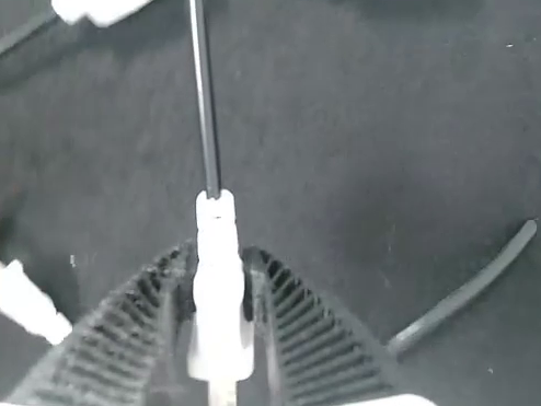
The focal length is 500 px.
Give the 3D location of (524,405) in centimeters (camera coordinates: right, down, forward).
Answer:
(10.0, 8.0, 20.2)

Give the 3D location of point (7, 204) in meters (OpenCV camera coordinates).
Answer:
(-0.103, 0.000, 0.192)

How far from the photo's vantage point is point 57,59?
0.191 metres

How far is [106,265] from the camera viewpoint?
0.194 m

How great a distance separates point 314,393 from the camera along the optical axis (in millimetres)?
80

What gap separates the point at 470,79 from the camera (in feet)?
0.655

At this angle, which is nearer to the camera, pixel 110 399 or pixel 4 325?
pixel 110 399

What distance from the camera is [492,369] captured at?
0.661 ft

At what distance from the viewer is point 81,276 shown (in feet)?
0.634

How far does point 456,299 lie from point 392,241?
3.4 cm

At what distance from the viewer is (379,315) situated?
0.654 ft

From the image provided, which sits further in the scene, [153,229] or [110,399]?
[153,229]

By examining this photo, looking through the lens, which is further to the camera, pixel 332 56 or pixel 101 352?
pixel 332 56

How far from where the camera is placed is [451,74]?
19.9cm

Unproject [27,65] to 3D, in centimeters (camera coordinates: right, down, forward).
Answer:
(-9.5, -5.4, 19.1)

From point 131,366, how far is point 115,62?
0.142 metres

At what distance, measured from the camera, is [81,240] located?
0.193 metres

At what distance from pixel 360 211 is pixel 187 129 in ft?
0.248

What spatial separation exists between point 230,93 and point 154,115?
0.031 m

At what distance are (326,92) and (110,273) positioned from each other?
4.37 inches

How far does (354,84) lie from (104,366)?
0.150m
